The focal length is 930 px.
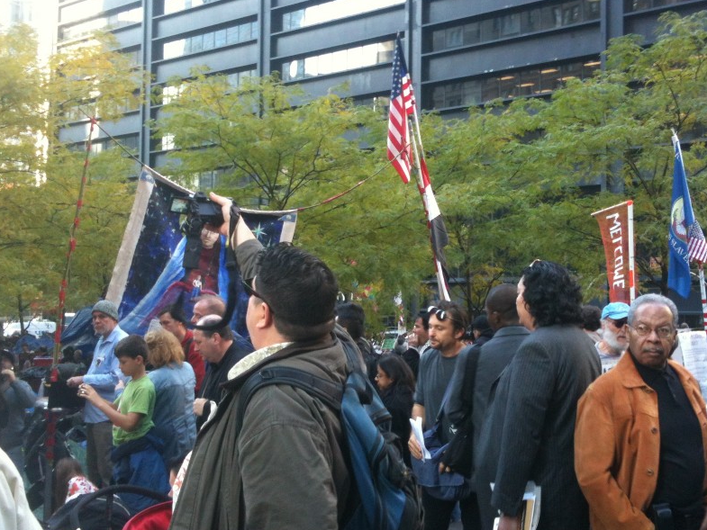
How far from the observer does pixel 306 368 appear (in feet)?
8.61

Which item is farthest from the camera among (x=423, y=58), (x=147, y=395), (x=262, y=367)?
(x=423, y=58)

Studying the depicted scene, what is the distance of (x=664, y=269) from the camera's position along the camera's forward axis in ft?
64.6

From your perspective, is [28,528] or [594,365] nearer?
[28,528]

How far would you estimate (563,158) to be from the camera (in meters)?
20.8

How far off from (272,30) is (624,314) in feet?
178

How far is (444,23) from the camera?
170 ft

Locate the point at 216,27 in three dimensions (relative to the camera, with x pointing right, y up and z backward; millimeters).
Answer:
(-9108, 15834, -61714)

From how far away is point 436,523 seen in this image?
579 cm

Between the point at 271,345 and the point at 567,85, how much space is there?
65.1ft

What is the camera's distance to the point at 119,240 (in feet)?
63.6

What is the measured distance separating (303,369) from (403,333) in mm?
22828

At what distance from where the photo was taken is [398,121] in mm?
11896

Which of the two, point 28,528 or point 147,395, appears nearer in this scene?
point 28,528

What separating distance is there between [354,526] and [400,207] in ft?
58.4

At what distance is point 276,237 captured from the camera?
862 centimetres

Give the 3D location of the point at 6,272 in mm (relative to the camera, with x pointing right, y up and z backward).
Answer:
(-6183, -126, -16721)

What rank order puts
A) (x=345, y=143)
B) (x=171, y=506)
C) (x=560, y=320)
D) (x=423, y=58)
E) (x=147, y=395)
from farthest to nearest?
1. (x=423, y=58)
2. (x=345, y=143)
3. (x=147, y=395)
4. (x=560, y=320)
5. (x=171, y=506)

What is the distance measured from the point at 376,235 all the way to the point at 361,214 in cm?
64

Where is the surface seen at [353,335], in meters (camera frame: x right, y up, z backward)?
(0.00, -0.58, -7.61)

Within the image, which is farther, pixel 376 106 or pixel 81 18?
pixel 81 18

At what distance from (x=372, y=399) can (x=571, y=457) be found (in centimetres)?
169

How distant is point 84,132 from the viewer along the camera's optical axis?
208 ft
